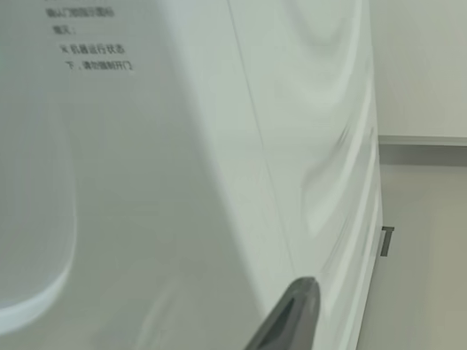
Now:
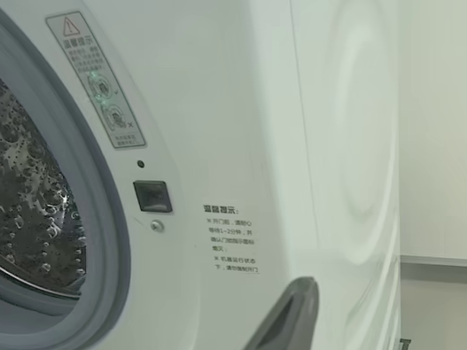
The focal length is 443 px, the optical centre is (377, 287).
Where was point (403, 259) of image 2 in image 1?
[382, 139]
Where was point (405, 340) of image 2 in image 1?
[387, 228]
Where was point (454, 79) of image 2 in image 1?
out of view
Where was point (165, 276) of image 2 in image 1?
[16, 103]
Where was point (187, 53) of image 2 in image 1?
out of view
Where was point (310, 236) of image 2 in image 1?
[217, 21]
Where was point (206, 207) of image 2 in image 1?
out of view
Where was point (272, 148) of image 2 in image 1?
out of view
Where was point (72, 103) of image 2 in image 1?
out of view
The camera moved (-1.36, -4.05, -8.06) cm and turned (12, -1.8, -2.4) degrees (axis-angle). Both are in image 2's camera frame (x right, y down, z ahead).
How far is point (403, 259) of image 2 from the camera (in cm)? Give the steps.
Same point in image 1: (382, 139)
Lens distortion: small
Corrected for the turn = (382, 139) rotated by (-12, 1.8, 2.4) degrees = (399, 237)
Disparity in y = 237 − 259 = -22 px
Pixels from centre = 237 − 287 = -50 px
Depth = (focal length × move down − pixels from centre × move ahead) / disparity = (443 × (-4.05) − (-50) × (-8.06)) / (-22) = (-1794.15 − 403) / (-22) = -2197.15 / (-22) = 99.9 cm
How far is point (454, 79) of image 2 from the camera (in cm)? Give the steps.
Same point in image 1: out of view, so can't triangulate
Estimated depth ≈ 80.3 cm
